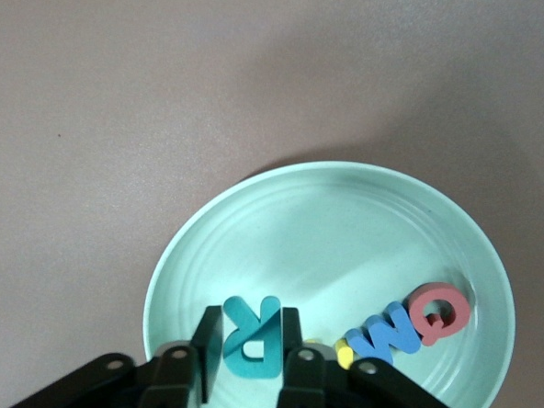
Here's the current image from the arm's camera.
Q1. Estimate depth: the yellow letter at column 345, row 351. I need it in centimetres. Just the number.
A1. 21.5

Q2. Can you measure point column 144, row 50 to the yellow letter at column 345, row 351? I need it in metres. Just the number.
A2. 0.206

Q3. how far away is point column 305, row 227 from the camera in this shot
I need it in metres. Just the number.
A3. 0.203

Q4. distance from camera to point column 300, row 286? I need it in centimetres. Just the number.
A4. 21.2

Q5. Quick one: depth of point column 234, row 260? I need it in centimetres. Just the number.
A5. 20.9

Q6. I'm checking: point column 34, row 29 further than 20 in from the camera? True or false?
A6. false

